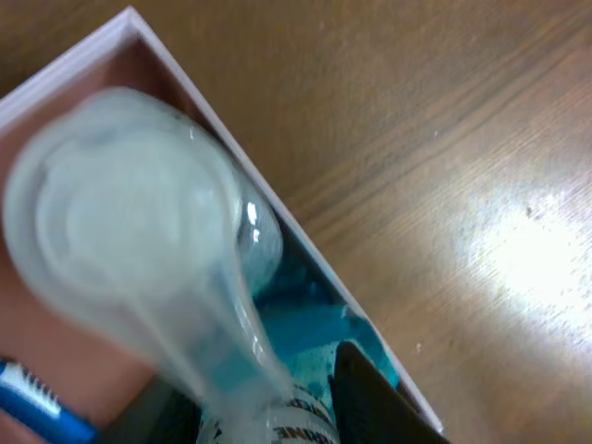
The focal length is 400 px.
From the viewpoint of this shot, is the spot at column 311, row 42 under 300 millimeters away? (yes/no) Yes.
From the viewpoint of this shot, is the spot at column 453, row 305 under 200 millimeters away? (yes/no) No.
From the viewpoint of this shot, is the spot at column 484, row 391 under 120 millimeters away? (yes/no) No.
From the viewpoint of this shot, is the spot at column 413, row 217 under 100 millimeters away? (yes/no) No.
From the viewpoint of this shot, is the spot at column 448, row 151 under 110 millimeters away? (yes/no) No.
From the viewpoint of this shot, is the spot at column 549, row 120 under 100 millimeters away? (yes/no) No.
